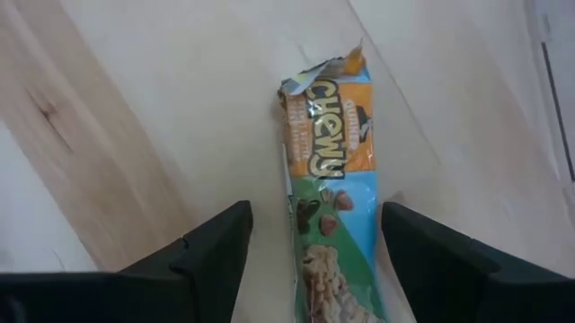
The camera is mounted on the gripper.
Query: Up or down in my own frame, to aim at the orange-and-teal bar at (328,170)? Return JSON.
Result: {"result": "up"}
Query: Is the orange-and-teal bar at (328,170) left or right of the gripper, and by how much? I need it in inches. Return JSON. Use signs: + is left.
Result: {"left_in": -0.1}
